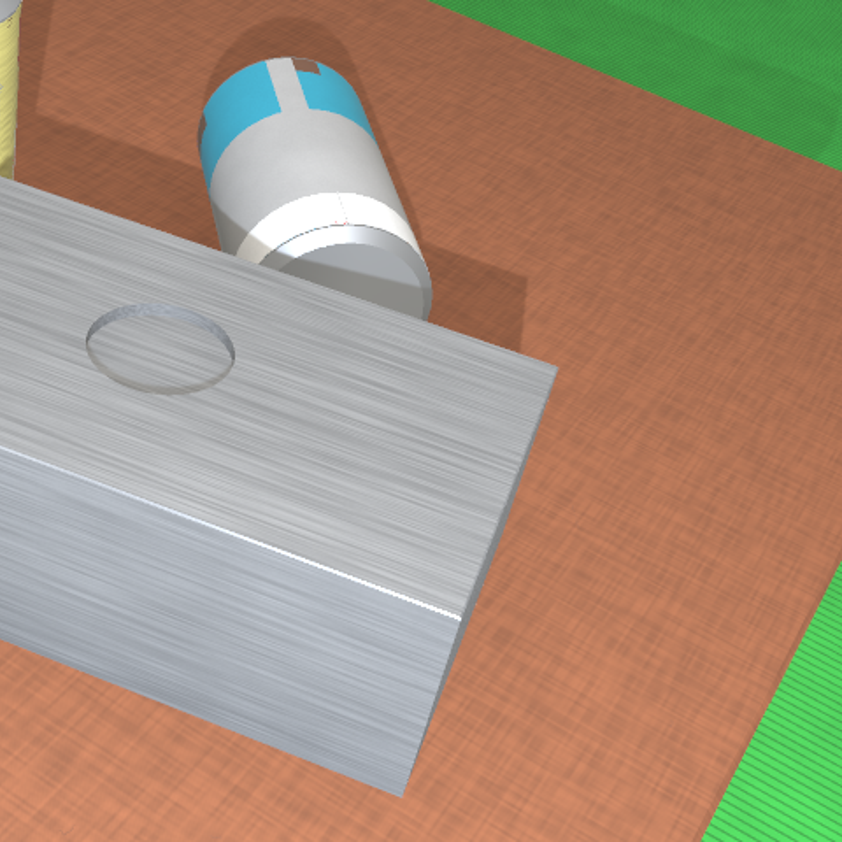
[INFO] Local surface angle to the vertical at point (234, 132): 37 degrees
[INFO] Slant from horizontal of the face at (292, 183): 27 degrees
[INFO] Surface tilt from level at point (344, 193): 1 degree
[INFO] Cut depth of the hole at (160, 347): 4 mm
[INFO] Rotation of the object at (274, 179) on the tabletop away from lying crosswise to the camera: 77 degrees
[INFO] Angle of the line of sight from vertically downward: 52 degrees
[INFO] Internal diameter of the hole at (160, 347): 41 mm
